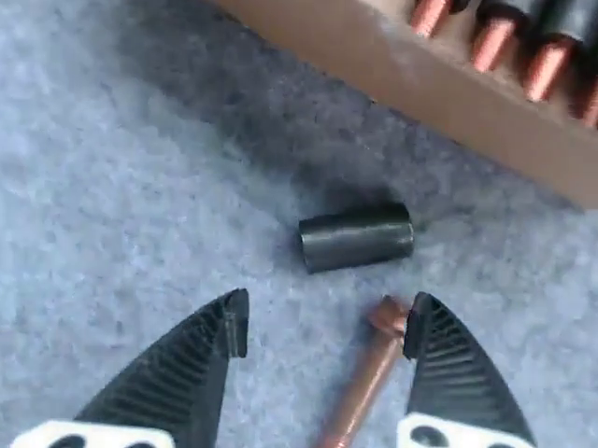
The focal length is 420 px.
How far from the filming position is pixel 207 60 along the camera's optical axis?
152 mm

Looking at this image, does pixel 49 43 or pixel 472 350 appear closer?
pixel 472 350

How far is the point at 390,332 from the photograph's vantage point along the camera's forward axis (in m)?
0.14

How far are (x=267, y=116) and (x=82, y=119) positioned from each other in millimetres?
68

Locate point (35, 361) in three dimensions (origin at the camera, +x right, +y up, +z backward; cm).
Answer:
(-9.4, -5.3, -15.6)

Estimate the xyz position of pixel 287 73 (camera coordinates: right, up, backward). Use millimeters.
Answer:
(-2, 50, -150)

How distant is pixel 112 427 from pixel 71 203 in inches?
4.12

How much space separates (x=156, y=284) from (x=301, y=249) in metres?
0.05

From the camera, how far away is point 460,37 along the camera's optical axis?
3.46 inches

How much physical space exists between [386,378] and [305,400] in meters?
0.03

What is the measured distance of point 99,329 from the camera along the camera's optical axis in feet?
0.51

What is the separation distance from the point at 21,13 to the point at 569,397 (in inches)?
9.43

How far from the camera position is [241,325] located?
114 millimetres

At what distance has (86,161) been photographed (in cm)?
15.5

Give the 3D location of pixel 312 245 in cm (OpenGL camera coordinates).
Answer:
(0.6, -1.0, -13.9)

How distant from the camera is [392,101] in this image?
0.14 metres

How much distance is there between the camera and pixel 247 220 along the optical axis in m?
0.15

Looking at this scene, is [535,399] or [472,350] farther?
[535,399]

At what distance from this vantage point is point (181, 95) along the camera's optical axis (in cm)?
15.3

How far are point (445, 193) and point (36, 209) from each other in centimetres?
14.6

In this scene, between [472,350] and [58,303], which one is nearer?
[472,350]
